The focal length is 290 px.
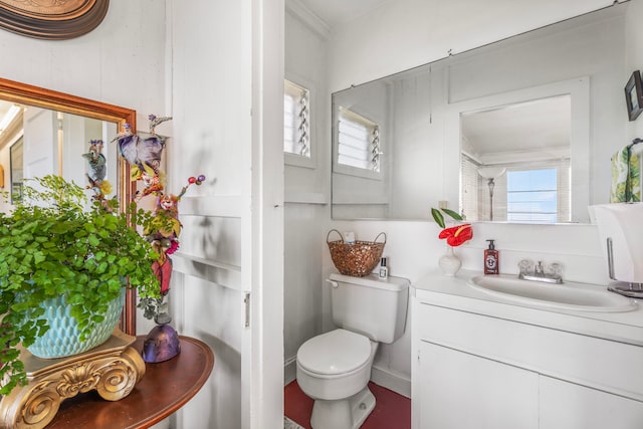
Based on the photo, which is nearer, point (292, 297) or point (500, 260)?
point (500, 260)

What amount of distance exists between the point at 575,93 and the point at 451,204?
29.7 inches

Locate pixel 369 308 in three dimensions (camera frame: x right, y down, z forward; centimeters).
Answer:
(30, 59, 178)

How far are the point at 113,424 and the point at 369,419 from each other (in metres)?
1.45

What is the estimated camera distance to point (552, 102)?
142cm

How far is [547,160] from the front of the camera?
4.69 ft

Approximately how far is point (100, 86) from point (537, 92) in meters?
2.01

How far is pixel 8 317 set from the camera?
1.71 feet

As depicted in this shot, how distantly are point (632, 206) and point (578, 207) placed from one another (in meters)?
0.28

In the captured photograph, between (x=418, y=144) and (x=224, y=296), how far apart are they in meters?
1.48

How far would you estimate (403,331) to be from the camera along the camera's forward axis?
5.94 ft

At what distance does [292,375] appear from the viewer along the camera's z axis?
6.56ft

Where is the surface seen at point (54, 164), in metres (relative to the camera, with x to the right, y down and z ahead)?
(-0.95, -0.18, 1.02)

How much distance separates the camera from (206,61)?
3.74 feet

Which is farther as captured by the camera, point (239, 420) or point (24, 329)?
point (239, 420)

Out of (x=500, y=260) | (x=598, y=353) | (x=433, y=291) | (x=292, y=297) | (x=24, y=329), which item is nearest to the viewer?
(x=24, y=329)

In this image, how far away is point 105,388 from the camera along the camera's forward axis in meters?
0.70

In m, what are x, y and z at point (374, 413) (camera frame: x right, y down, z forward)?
(0.32, 1.19, 1.71)

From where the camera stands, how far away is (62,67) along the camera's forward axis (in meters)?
1.05

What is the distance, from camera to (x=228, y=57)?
104 centimetres

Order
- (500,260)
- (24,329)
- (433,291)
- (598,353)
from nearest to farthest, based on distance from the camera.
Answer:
(24,329), (598,353), (433,291), (500,260)

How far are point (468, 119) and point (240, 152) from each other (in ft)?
4.49

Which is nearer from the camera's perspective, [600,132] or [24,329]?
[24,329]
